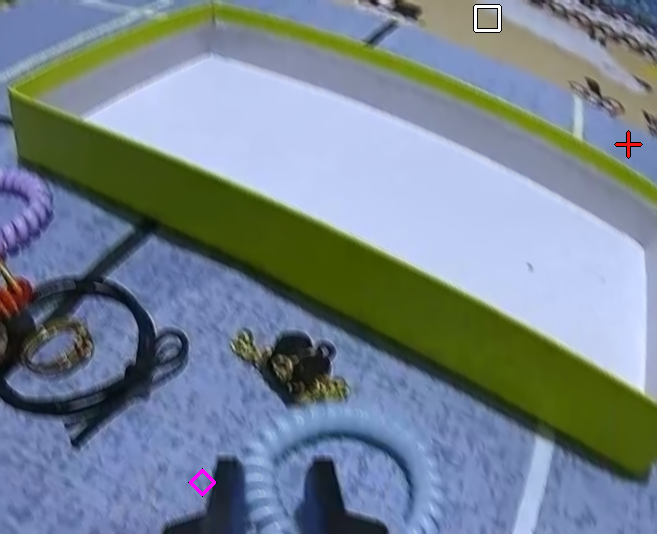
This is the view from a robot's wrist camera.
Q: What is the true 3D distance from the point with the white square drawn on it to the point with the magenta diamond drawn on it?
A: about 33.8 inches
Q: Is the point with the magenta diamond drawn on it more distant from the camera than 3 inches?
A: yes
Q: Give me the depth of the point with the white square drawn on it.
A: about 31.1 inches
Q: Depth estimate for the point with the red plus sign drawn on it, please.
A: about 14.0 inches
